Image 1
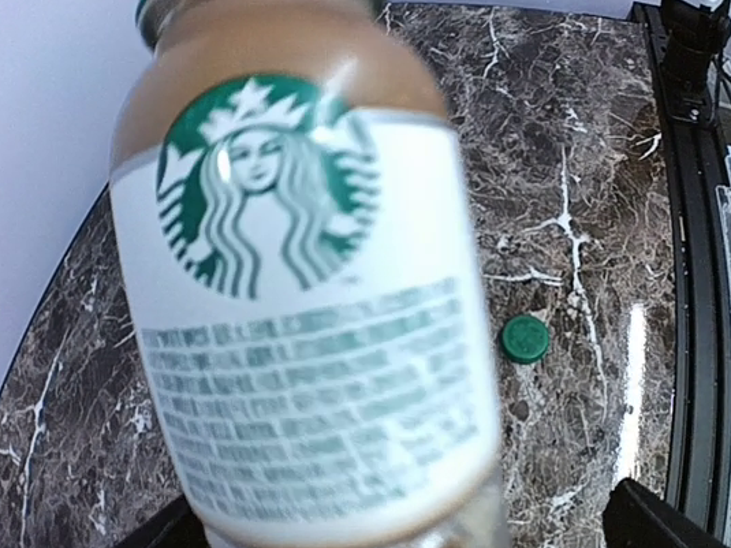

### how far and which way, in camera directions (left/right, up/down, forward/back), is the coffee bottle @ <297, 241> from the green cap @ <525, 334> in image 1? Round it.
left: 11cm / up: 6cm / back: 32cm

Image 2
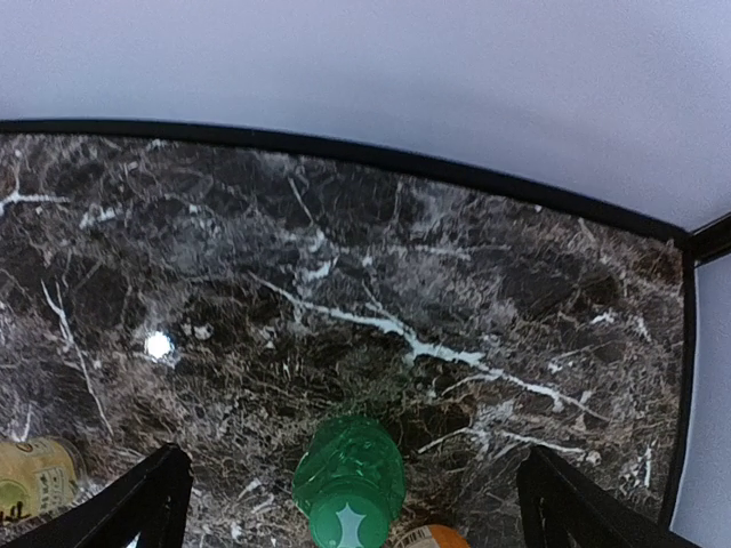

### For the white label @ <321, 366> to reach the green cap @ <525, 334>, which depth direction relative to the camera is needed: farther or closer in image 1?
farther

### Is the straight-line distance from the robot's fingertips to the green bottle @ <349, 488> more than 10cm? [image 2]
no

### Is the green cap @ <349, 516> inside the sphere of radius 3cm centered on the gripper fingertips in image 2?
no

